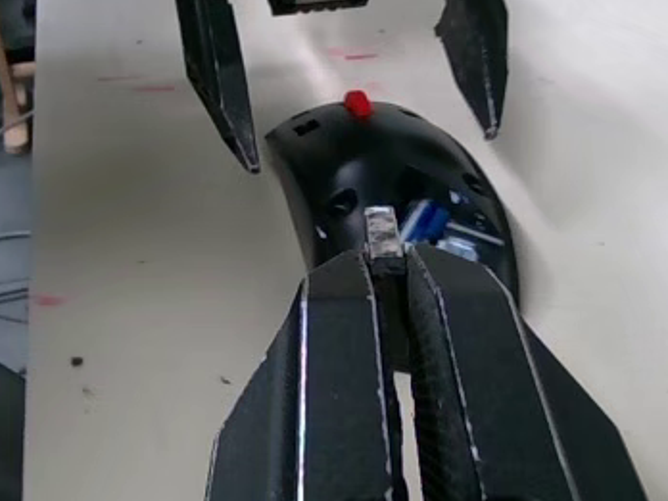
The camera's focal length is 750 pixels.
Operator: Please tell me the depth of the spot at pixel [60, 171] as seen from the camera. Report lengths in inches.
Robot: The depth is 9.9 inches.
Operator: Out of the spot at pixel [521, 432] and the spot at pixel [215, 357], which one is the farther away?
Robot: I'd go with the spot at pixel [215, 357].
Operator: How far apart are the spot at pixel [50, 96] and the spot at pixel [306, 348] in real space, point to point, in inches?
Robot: 9.8 inches or so.
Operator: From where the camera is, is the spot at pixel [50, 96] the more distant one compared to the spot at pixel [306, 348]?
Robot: Yes
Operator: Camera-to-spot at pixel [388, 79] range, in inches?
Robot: Maybe 11.9 inches.
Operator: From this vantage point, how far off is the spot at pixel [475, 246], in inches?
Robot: 8.1 inches from the camera.
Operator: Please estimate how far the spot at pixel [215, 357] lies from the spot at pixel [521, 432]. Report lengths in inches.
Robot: Somewhere around 5.7 inches.
